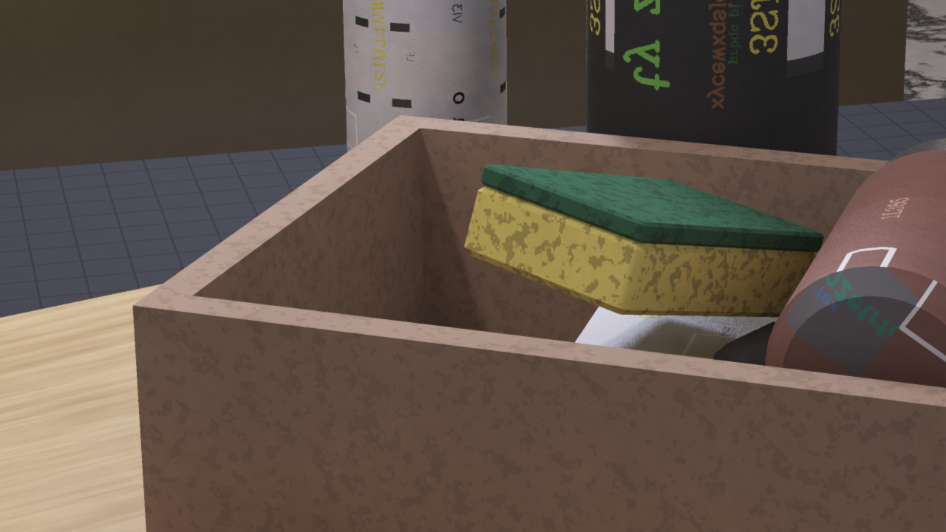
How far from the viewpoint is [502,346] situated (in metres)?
0.696

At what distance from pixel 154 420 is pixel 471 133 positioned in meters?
0.193

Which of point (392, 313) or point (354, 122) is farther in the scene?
point (354, 122)

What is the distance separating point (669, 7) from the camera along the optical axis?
2.820 ft

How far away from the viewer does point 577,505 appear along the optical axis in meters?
0.699

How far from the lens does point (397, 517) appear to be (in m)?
0.721

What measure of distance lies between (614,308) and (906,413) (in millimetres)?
96

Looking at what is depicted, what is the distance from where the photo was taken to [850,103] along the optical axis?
132.5 cm

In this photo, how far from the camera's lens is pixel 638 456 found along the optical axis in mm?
688

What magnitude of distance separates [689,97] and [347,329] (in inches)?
8.05

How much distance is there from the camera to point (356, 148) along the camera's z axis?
2.850 ft

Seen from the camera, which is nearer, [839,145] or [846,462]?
[846,462]

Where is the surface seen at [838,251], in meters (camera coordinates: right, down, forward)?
(0.099, -0.004, 0.706)

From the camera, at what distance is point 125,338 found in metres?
0.914

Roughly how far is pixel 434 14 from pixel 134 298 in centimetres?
15.1

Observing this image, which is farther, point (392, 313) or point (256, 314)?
point (392, 313)

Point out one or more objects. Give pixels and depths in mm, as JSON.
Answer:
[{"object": "sponge", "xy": [638, 243], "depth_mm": 714}]

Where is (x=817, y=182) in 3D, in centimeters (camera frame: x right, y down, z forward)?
(11.2, -2.7, 84.6)
